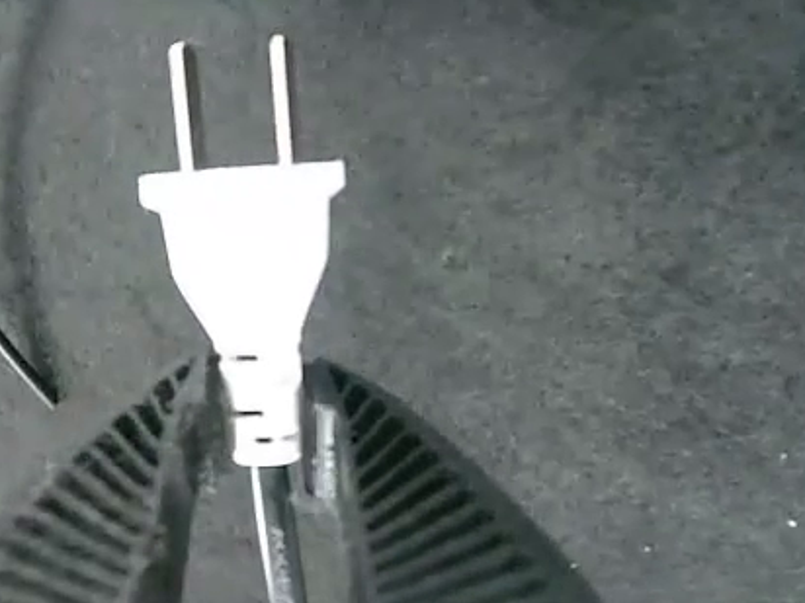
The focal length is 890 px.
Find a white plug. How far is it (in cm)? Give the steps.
Location: (245, 229)
Opposite edges: (166, 235), (326, 261)
Size in the image = sqrt((326 - 166)^2 + (261 - 235)^2) = 162 px
Actual size: about 2.1 cm
Distance = focal length * actual size / size in the image = 890 * 2.1 / 162 = 11.5 cm
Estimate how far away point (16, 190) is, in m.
0.199
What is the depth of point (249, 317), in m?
0.120
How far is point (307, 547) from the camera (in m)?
0.214
